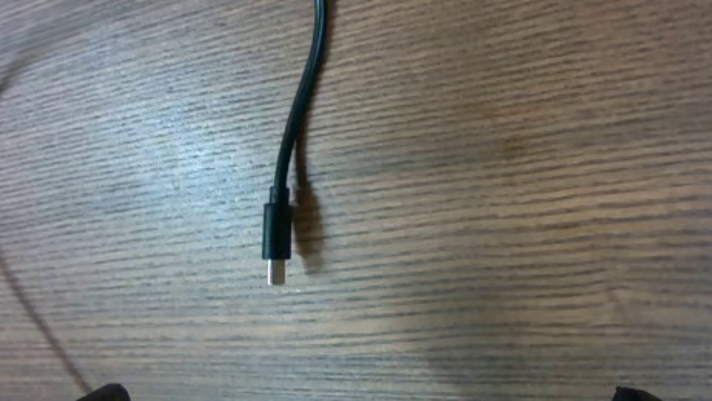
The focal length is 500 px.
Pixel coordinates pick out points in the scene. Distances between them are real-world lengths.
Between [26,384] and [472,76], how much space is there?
7.91 inches

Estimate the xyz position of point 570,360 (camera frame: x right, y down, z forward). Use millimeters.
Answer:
(56, 41, 125)

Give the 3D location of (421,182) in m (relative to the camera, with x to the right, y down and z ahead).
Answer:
(0.018, -0.005, 0.136)

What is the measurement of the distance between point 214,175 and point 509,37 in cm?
9.4

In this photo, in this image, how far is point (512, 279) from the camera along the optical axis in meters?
0.13

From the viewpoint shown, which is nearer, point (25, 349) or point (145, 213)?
point (145, 213)

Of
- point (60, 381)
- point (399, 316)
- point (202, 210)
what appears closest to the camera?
point (399, 316)

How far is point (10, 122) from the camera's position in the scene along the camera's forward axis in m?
0.19

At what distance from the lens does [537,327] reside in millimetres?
128

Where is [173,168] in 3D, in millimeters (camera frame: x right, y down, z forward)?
(-58, -10, 163)

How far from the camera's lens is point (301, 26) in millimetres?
144

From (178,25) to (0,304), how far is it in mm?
131

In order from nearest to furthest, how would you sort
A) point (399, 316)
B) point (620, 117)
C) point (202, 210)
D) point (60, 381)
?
point (620, 117), point (399, 316), point (202, 210), point (60, 381)

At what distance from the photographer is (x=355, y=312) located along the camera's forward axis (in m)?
0.14

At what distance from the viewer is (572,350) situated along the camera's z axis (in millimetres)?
125

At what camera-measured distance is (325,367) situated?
150 mm

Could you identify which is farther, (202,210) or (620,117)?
(202,210)

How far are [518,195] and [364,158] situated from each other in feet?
0.14

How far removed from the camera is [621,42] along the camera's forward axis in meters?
0.12

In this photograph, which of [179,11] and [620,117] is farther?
[179,11]

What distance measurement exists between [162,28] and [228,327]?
0.315 feet

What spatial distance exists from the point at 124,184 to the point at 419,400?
0.12 m

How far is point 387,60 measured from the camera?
13.6 cm
